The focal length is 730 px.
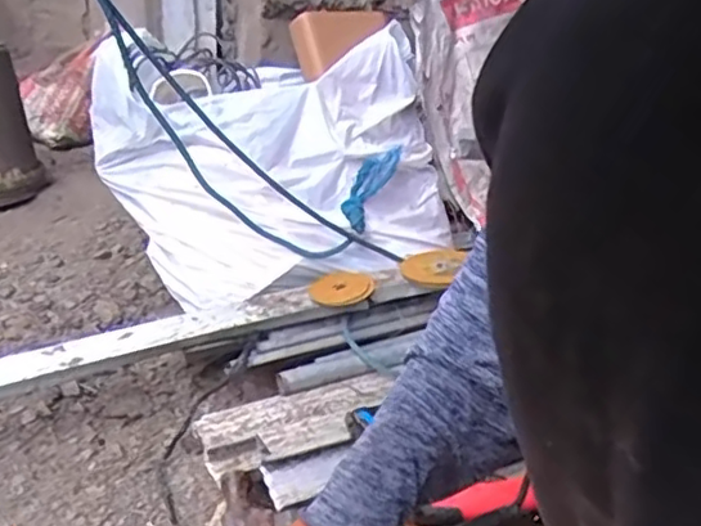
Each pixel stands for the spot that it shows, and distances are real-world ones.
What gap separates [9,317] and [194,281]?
347 mm

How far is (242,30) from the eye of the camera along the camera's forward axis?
1035 millimetres

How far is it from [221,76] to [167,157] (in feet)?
0.480

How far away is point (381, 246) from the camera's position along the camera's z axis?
94.6 cm

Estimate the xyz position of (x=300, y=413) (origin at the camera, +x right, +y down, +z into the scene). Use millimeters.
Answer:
(-53, 160, 780)

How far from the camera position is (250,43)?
40.04 inches

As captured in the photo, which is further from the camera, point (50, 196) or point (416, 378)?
point (50, 196)

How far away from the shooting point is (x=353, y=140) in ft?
3.070

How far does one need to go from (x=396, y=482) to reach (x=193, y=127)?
593 millimetres

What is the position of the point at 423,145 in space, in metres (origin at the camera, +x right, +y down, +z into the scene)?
(0.102, -0.163, 1.016)

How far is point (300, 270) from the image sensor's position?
90.3cm

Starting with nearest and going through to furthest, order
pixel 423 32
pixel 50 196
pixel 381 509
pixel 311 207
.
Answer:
pixel 381 509, pixel 311 207, pixel 423 32, pixel 50 196

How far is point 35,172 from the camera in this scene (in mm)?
1535

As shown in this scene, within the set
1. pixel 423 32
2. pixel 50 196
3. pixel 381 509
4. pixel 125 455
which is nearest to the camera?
pixel 381 509

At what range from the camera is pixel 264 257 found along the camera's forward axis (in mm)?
906

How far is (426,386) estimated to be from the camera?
45.7 cm

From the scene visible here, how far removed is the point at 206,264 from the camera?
92.3cm

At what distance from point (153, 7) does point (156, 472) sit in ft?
4.226

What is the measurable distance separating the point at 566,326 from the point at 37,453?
0.817 meters

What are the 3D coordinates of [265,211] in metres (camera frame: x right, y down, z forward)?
(-0.104, -0.063, 0.900)

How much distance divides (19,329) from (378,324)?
526mm

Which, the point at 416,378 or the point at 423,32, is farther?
the point at 423,32

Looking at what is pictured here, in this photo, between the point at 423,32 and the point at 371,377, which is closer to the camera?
the point at 371,377
